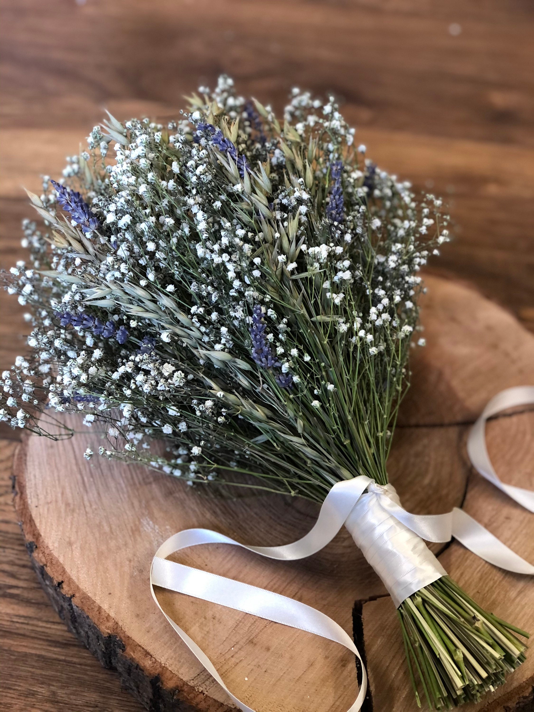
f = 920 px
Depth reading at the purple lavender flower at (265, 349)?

Approximately 0.497 meters.

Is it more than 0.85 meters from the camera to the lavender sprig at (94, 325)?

No.

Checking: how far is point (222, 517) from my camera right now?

Approximately 0.577 meters.

